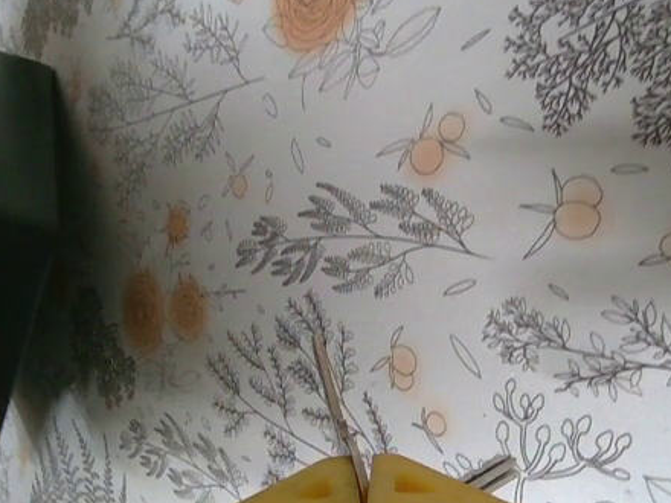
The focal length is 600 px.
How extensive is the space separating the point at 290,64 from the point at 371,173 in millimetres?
56

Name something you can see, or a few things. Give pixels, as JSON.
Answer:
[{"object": "key", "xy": [337, 406]}]

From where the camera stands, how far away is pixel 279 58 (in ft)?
0.705

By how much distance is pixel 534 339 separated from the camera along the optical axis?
0.483 ft

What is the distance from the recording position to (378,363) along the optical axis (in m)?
0.183

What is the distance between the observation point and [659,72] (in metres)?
0.126

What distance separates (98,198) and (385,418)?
0.216 metres

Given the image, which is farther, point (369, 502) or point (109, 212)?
point (109, 212)

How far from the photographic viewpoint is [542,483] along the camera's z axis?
14.6 centimetres

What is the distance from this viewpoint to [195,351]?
257 mm

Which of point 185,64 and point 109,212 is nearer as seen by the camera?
point 185,64

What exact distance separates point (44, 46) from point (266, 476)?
30.2cm

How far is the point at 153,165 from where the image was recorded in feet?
0.919

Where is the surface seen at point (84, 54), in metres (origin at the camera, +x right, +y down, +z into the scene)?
(-0.139, -0.109, 0.333)

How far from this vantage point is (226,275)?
240 mm

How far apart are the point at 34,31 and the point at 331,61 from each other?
28.2cm

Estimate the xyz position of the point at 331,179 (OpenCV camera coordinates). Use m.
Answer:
(-0.001, -0.024, 0.197)

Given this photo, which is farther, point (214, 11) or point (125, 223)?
point (125, 223)
